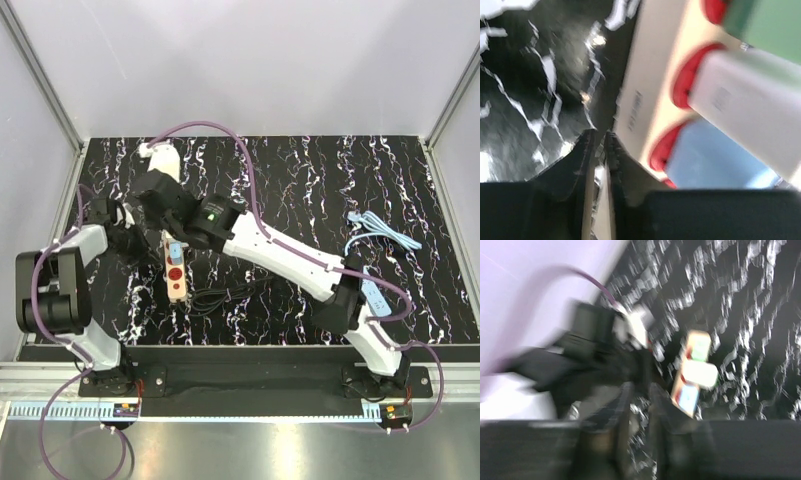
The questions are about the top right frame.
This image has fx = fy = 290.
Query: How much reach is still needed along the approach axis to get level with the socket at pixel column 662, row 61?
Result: Roughly 1.5 centimetres
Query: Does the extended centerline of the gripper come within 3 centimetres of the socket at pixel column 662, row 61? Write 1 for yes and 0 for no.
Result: 0
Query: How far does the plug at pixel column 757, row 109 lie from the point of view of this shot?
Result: Roughly 11.0 centimetres
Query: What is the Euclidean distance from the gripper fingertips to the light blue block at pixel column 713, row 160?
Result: Roughly 5.6 centimetres
